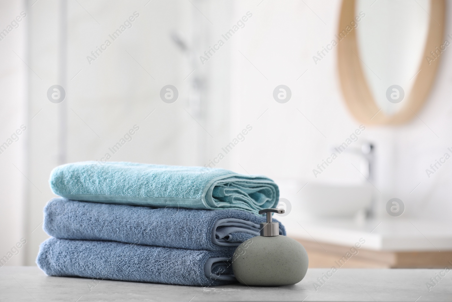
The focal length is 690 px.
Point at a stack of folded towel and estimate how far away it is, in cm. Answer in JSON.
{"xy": [152, 221], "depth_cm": 98.9}
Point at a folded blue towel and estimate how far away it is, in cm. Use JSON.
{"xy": [151, 225], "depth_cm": 98.9}
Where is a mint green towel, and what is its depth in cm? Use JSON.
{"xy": [164, 186], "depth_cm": 99.0}
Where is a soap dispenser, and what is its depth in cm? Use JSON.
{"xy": [270, 256], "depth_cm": 95.7}
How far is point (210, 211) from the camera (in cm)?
97.6
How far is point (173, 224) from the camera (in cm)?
97.3
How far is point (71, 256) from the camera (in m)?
1.052
